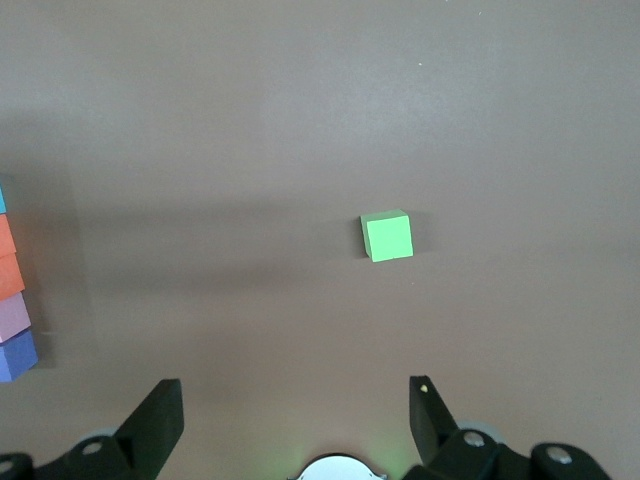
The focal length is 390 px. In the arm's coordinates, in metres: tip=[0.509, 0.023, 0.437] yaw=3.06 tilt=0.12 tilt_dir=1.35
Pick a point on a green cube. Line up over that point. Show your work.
Green cube: pixel (387, 229)
Where the gripper would land: (317, 214)
Offset right in the image ≈ 0.098 m
Offset up in the image ≈ -0.014 m
Image right, in the arm's axes = (cos(yaw), sin(yaw)) = (cos(3.06), sin(3.06)) = (-0.997, 0.082)
Image up, in the arm's axes = (-sin(yaw), cos(yaw)) = (-0.082, -0.997)
Move = offset right * image right + offset up * image up = 0.098 * (-0.997, 0.082) + (-0.014) * (-0.082, -0.997) = (-0.097, 0.022) m
New position = tip + move = (0.509, 0.023) + (-0.097, 0.022) = (0.412, 0.045) m
Distance to move = sqrt((-0.097)^2 + 0.022^2) = 0.099 m
Lined up before the move (within 0.02 m)? 0.099 >= 0.02, so no
